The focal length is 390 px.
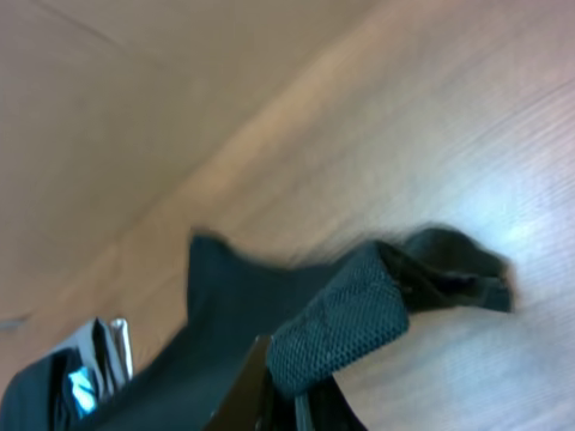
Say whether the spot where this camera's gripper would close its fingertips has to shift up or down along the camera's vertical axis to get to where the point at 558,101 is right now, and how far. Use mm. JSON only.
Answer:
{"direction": "up", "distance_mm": 157}

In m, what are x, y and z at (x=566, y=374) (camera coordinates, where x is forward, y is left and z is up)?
(0.377, -0.270, -0.154)

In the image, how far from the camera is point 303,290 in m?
0.543

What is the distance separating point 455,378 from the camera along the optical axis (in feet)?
1.410

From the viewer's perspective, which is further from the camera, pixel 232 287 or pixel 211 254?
pixel 211 254

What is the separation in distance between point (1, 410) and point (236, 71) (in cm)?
78.7

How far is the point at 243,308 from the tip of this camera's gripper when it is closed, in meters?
0.514

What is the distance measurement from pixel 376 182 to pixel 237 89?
26.5 centimetres

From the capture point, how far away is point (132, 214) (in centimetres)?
78.6

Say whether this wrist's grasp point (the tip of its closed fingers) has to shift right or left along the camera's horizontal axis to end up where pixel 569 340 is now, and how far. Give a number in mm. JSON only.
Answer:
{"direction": "right", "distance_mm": 277}

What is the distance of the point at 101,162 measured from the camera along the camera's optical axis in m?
0.621

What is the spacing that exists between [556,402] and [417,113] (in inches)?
13.81

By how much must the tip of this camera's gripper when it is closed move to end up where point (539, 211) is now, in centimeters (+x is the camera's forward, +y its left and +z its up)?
(31.4, -26.7, 3.9)

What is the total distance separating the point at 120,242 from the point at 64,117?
371 mm

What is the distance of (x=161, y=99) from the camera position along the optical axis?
0.563 meters

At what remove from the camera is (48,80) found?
0.466 meters

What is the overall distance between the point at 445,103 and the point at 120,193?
563mm

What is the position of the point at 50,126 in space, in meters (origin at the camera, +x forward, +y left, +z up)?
(0.523, 0.324, 0.122)

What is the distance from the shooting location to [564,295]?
38.7 centimetres

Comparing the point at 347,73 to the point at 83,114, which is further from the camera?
the point at 347,73

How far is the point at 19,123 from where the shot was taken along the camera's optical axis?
0.499m

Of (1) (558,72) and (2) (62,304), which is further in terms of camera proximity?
(2) (62,304)

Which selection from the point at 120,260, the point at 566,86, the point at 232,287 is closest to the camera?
the point at 566,86

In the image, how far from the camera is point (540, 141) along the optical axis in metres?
0.418

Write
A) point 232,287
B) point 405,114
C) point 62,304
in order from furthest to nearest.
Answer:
point 62,304 → point 232,287 → point 405,114

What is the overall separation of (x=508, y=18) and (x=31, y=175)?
2.253ft

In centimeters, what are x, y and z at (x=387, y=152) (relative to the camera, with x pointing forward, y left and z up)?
(51.7, -13.3, 8.4)
